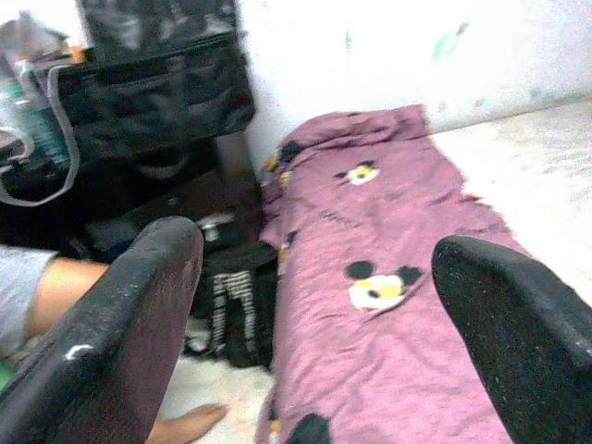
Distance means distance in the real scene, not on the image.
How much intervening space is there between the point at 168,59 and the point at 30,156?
1.721 feet

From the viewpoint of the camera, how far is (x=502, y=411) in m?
0.074

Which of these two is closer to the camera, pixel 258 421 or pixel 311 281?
pixel 311 281

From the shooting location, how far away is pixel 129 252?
0.253 ft

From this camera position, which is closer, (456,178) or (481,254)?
(481,254)

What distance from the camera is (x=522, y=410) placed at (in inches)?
2.69

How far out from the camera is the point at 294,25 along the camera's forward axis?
1159 millimetres

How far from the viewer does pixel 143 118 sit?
0.862 m

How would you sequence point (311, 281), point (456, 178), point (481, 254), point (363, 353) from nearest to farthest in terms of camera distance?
point (481, 254)
point (363, 353)
point (311, 281)
point (456, 178)

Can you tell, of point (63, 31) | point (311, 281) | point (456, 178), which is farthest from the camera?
point (63, 31)

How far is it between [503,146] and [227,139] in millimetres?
790

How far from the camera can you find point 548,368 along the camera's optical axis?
2.38 inches

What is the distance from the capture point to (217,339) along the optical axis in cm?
107.7

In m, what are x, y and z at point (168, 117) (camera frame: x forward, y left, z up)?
(0.861, 0.299, 0.238)

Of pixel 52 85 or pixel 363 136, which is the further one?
pixel 363 136

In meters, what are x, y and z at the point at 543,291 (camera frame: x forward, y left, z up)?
(0.065, -0.043, -0.013)

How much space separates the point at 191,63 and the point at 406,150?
0.643m

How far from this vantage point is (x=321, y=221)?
0.883 m

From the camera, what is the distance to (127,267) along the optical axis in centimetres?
7.0

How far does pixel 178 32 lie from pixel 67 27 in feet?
1.137

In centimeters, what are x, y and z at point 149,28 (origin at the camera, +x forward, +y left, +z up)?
(111.4, 44.5, 57.3)

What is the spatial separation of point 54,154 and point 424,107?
42.70 inches

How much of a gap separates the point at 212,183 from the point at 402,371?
0.679 metres
